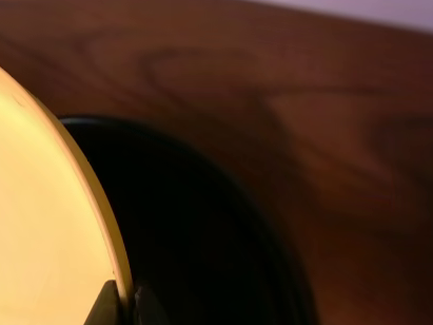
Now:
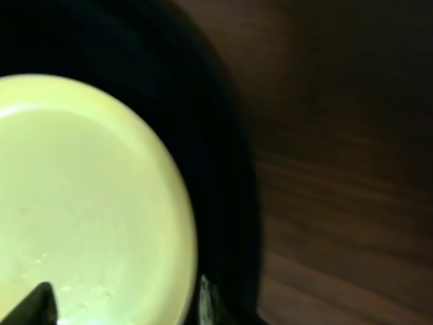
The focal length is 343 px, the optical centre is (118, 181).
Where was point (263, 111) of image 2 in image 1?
[339, 316]
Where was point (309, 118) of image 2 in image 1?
out of view
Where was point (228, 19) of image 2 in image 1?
[315, 225]
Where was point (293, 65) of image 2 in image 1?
[372, 282]
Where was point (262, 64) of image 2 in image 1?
[342, 273]
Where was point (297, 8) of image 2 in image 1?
[381, 232]
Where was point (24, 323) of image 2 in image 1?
on the gripper
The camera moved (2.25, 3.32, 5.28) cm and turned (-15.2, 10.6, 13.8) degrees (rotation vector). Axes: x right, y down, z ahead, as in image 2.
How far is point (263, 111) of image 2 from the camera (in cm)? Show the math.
In image 1: (339, 316)
Lens distortion: small
Without the rotation = (339, 316) rotated by (15.2, -10.6, -13.8) degrees = (262, 171)
Disparity in y = 171 - 111 = 60 px
Pixels from centre = 171 - 181 = -10 px
Depth = (focal length · move down - pixels from centre · move ahead) / disparity = (343 · 3.32 - (-10) · 5.28) / 60 = (1138.76 - (-52.8)) / 60 = 1191.56 / 60 = 19.9 cm
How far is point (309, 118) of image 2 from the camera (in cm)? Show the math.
In image 1: out of view, so can't triangulate
Depth ≈ 18.9 cm
